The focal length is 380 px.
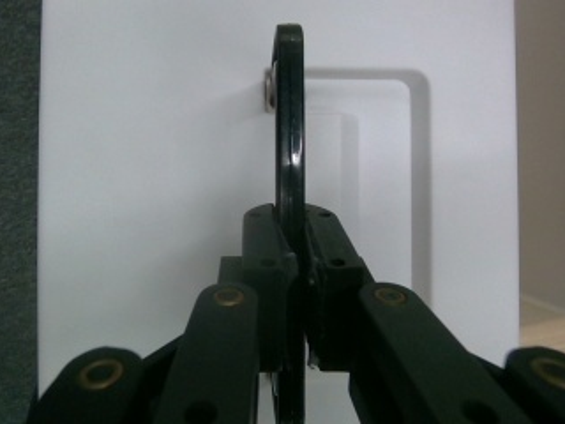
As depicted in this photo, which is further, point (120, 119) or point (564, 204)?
point (564, 204)

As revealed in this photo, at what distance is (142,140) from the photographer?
160 mm

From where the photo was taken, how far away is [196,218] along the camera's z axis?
0.538ft

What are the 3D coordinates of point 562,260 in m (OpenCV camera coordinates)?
(0.140, 0.024, 0.203)

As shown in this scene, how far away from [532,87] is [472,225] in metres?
0.086

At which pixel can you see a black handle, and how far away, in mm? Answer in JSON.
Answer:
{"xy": [288, 133], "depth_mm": 99}

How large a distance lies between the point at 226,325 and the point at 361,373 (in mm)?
30

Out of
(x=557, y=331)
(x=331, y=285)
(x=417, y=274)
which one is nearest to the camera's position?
(x=331, y=285)

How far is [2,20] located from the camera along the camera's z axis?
0.791 m

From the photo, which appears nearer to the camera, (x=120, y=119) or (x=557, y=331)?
(x=120, y=119)

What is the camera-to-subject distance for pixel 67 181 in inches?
6.13

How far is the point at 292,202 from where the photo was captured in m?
0.099

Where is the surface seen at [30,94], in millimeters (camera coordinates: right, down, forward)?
(-564, -264, 811)

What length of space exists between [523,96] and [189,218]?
0.185 meters

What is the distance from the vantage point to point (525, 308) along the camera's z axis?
30.3 centimetres

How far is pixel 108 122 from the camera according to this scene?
0.158 m

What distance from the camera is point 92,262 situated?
15.8cm

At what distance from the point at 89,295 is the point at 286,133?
4.60 inches
